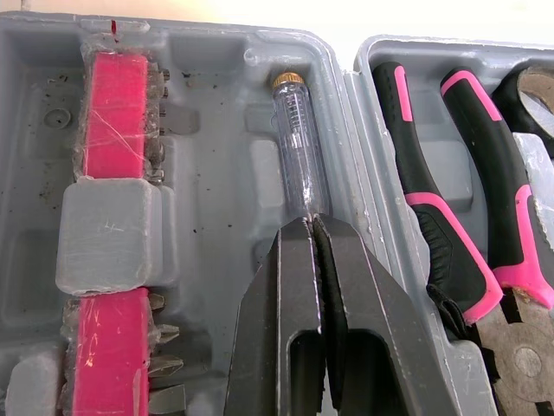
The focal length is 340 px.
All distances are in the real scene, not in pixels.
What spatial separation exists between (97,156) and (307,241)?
0.063 m

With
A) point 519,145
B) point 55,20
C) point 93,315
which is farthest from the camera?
point 519,145

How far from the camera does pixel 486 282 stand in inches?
4.00

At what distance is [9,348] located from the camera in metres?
0.082

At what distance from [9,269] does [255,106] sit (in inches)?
3.60

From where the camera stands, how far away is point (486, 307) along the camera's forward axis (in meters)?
0.101

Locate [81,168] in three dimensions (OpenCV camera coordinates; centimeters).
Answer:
(-5.4, -1.1, 9.2)

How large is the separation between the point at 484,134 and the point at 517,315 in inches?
2.61

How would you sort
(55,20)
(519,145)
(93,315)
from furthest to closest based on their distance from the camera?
(519,145)
(55,20)
(93,315)

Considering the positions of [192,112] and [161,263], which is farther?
[192,112]

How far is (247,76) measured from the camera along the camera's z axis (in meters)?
0.121

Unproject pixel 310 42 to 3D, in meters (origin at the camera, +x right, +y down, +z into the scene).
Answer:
(0.011, -0.059, 0.120)

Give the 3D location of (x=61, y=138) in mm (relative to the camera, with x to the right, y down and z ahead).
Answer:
(-69, -22, 107)

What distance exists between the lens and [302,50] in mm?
121

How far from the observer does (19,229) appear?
0.097m

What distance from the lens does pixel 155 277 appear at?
8.7cm

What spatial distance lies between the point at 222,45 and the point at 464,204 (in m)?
0.104

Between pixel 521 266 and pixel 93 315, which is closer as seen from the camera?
pixel 93 315

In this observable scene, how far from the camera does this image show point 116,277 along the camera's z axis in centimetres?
8.3

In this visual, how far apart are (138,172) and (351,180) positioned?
0.064m

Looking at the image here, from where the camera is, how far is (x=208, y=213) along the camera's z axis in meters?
0.106

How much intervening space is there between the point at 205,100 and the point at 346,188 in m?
0.059
